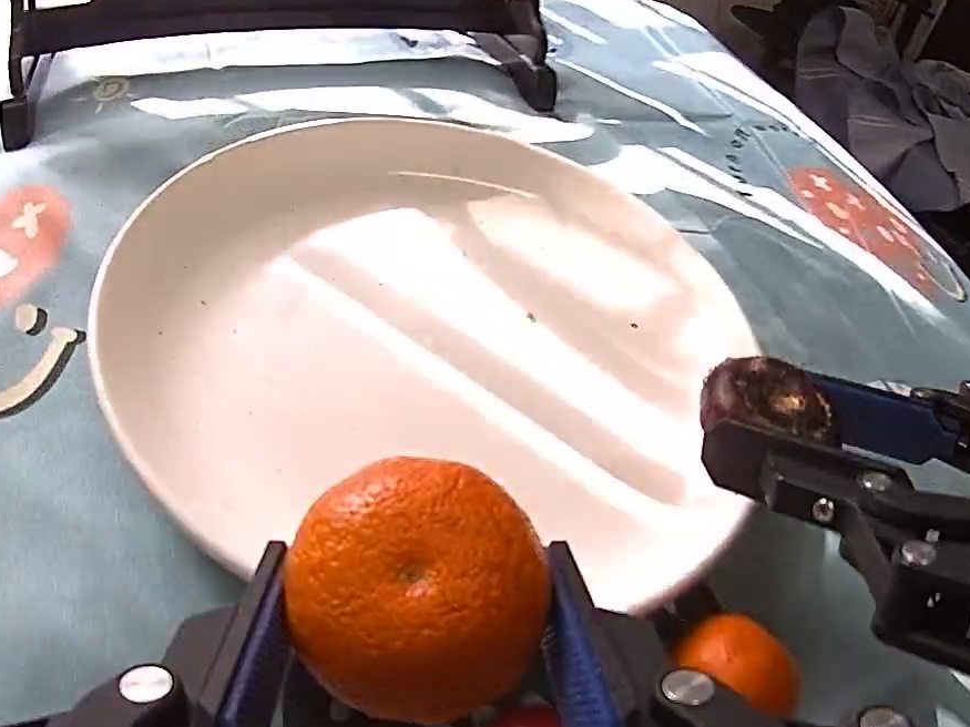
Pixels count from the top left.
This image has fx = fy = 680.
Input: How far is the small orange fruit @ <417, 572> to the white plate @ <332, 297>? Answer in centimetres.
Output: Approx. 19.0 centimetres.
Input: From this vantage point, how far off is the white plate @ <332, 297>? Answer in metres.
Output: Approx. 0.273 metres.
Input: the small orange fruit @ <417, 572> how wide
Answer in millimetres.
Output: Approx. 41 millimetres.
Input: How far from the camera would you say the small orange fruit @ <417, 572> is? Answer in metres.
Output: Approx. 0.097 metres.
